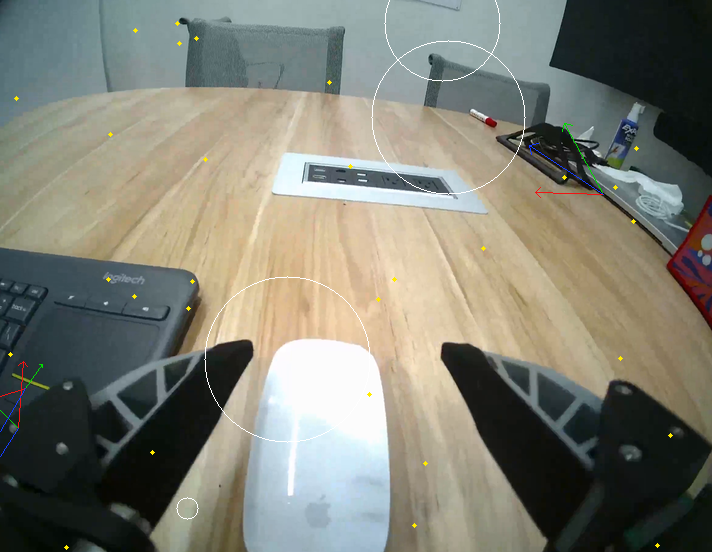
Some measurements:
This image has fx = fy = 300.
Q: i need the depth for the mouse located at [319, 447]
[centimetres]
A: 11.8
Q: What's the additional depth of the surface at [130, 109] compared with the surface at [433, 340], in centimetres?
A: 30.3
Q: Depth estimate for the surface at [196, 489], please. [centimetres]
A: 11.1
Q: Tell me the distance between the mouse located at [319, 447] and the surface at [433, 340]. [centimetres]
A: 10.3
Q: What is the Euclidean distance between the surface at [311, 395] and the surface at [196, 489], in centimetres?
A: 6.5
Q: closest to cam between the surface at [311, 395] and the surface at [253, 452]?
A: surface at [253, 452]
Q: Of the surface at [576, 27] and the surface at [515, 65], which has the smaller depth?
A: surface at [576, 27]
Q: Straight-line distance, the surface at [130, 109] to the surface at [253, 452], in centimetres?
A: 68.6
